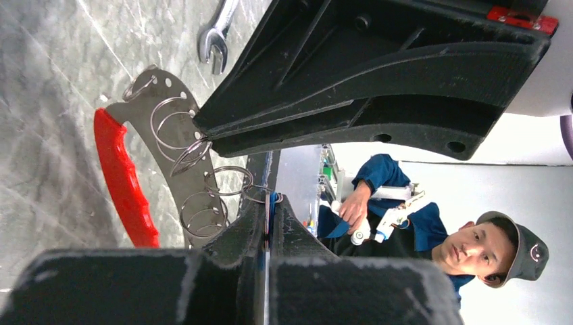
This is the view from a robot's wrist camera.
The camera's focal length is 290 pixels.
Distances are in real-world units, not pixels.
Query: Checking: how far is the point at (221, 144) from the point at (269, 229)? Answer in a sentence.
Result: The distance of the point at (221, 144) from the point at (269, 229) is about 6 centimeters.
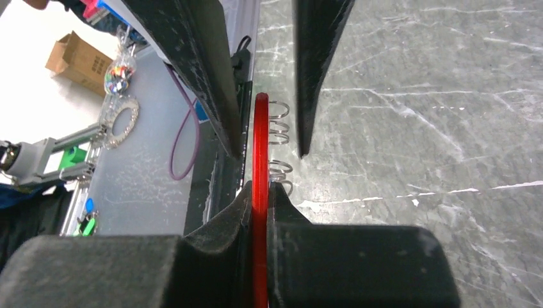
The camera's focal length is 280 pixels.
Query: Checking: how far is the point at (25, 278) from the point at (356, 40)? Answer in a sentence.
Result: The distance of the point at (25, 278) from the point at (356, 40) is about 49 centimeters.
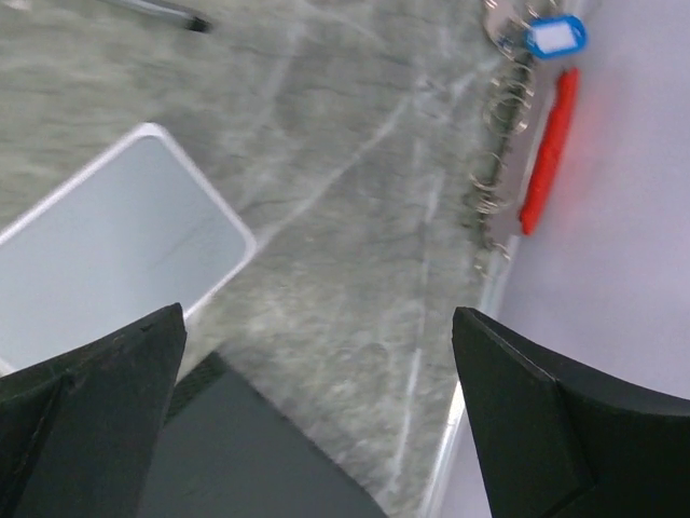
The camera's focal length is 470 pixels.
Query: Checking: how far is the point at (534, 406) from the point at (643, 163)? Answer in a sentence.
Result: The distance of the point at (534, 406) from the point at (643, 163) is about 26 centimeters.
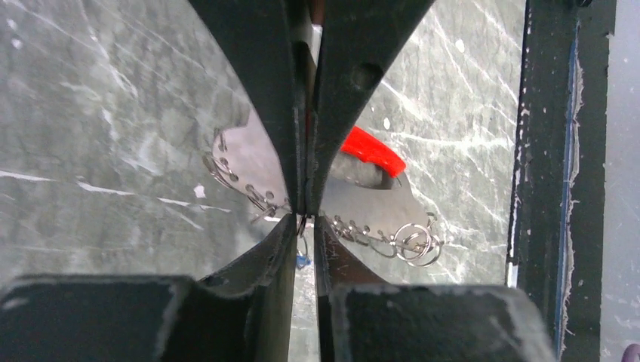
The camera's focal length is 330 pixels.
Query: Checking: how far is the point at (270, 31) from the point at (581, 305)? Answer in a sentence.
Result: The distance of the point at (270, 31) from the point at (581, 305) is about 37 centimeters.
